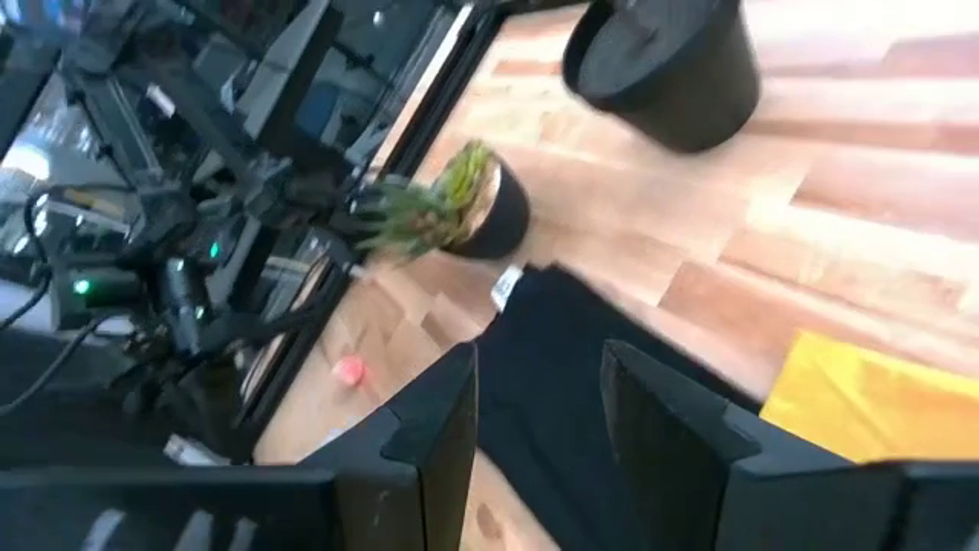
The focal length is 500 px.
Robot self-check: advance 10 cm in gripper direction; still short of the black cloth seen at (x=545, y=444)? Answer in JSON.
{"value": true}
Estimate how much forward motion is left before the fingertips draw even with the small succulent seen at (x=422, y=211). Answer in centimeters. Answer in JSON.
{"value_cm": 32.9}
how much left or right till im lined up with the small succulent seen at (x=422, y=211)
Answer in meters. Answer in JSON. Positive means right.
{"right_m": -0.078}
